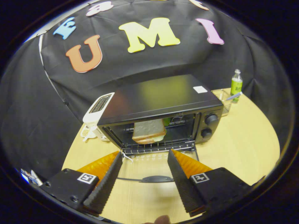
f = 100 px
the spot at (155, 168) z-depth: 278 mm
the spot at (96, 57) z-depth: 530 mm
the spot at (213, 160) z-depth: 245 mm
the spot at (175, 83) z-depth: 323 mm
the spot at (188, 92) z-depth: 263 mm
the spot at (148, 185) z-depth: 228 mm
